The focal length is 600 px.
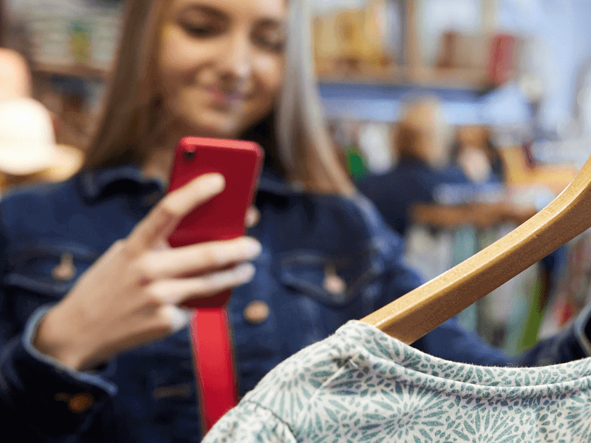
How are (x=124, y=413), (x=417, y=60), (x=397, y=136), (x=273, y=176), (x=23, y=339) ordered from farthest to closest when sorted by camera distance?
1. (x=417, y=60)
2. (x=397, y=136)
3. (x=273, y=176)
4. (x=124, y=413)
5. (x=23, y=339)

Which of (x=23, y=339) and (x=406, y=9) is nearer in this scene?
(x=23, y=339)

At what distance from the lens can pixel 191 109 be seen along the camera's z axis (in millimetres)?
810

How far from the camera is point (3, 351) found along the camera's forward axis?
0.64 metres

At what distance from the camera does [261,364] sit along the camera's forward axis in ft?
2.55

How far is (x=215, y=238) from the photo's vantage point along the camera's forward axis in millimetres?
624

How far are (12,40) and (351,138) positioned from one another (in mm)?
1399

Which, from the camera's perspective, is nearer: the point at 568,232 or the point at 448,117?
the point at 568,232

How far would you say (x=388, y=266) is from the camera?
0.85m

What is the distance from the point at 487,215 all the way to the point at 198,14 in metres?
1.14

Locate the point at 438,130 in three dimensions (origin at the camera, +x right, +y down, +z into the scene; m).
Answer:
(0.59, -0.37, 2.44)

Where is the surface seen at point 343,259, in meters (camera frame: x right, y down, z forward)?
(0.07, 0.05, 0.85)

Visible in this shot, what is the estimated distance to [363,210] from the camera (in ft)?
2.92

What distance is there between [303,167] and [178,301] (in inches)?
15.8

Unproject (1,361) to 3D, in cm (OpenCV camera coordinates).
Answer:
(-29, 14, 63)

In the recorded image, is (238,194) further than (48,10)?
No

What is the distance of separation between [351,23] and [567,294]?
170 cm

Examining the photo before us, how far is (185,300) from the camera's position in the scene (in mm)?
617

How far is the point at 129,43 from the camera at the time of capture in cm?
87

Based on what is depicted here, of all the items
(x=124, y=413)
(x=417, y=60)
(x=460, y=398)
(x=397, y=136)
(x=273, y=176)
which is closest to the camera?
(x=460, y=398)

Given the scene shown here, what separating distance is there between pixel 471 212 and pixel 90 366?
4.22 feet

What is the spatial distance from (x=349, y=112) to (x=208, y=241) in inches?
98.1

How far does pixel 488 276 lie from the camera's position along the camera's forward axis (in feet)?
1.09
